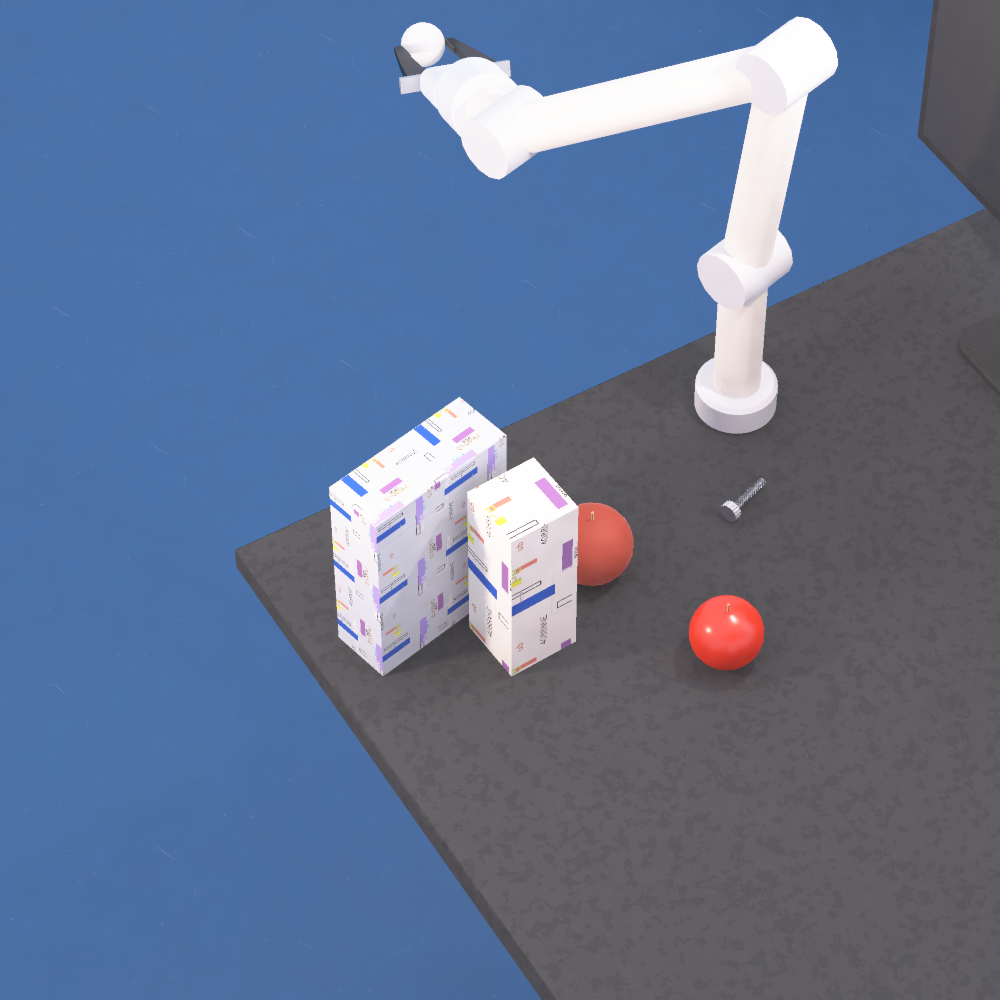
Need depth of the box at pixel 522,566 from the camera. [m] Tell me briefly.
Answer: From where the picture was taken, the box at pixel 522,566 is about 3.12 m away.
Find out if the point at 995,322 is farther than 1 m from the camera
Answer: Yes.
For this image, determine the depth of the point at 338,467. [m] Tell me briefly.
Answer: From the viewpoint of this photo, the point at 338,467 is 4.57 m away.
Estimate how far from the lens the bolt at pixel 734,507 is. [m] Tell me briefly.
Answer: Measured from the camera, the bolt at pixel 734,507 is 3.34 m away.
